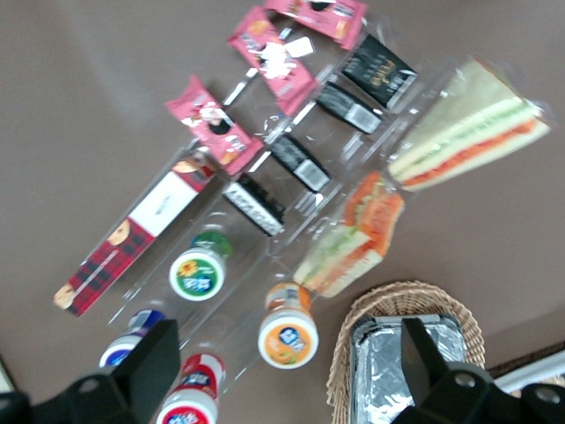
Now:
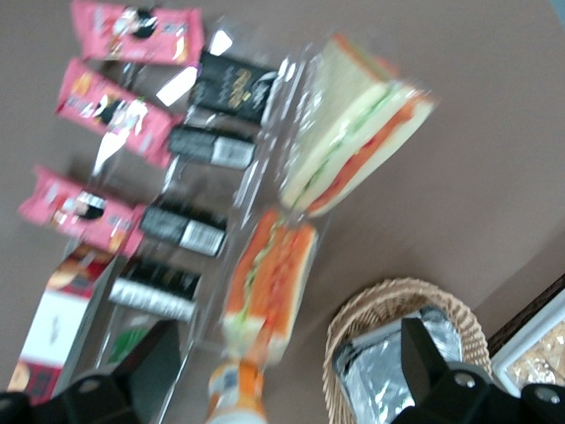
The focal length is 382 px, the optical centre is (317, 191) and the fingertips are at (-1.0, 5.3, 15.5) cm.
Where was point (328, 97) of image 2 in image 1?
[463, 99]
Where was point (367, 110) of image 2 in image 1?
[497, 116]
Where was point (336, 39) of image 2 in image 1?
[478, 61]
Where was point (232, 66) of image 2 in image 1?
[383, 55]
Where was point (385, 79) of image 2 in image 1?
[520, 97]
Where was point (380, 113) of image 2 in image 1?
[507, 120]
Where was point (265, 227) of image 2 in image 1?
[370, 182]
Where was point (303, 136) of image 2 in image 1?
[428, 123]
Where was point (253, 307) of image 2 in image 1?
[362, 227]
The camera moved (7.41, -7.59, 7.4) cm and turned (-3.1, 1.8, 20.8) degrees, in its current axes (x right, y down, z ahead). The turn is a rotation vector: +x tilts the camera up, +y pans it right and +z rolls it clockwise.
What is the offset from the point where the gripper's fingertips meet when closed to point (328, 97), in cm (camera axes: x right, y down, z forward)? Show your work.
Match in image 1: (463, 99)
Lens distortion: small
With the camera's turn undone = (463, 99) rotated by (3.1, -1.8, -20.8) degrees = (406, 34)
Shift in x = 406 − 328 = 78 px
Pixels from centre = 406 − 317 = 89 px
Depth = (focal length × move right − pixels from centre × move ahead) ÷ shift = (382 × 7.41 − 89 × 7.4) ÷ 78 = (2830.62 − 658.6) ÷ 78 = 2172.02 ÷ 78 = 27.8 cm
Right of the camera = (x − centre x) × depth ÷ focal length = (328 − 317) × 27.8 ÷ 382 = 0.8 cm
Down from the camera = (y − centre y) × depth ÷ focal length = (97 − 191) × 27.8 ÷ 382 = -6.8 cm
From the fingertips = (right, down, depth) − fingertips = (0.8, -6.8, 27.8) − (-1.0, 5.3, 15.5) = (1.8, -12.1, 12.3) cm
Between the fingers? no
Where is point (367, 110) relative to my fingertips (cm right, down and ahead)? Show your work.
Match in image 1: (497, 116)
Lens distortion: small
With the camera's turn undone = (497, 116) rotated by (3.1, -1.8, -20.8) degrees = (444, 38)
Shift in x = 444 − 367 = 77 px
Pixels from centre = 444 − 317 = 127 px
Depth = (focal length × move right − pixels from centre × move ahead) ÷ shift = (382 × 7.41 − 127 × 7.4) ÷ 77 = (2830.62 − 939.8) ÷ 77 = 1890.82 ÷ 77 = 24.6 cm
Right of the camera = (x − centre x) × depth ÷ focal length = (367 − 317) × 24.6 ÷ 382 = 3.2 cm
Down from the camera = (y − centre y) × depth ÷ focal length = (110 − 191) × 24.6 ÷ 382 = -5.2 cm
From the fingertips = (right, down, depth) − fingertips = (3.2, -5.2, 24.6) − (-1.0, 5.3, 15.5) = (4.2, -10.5, 9.1) cm
Between the fingers? no
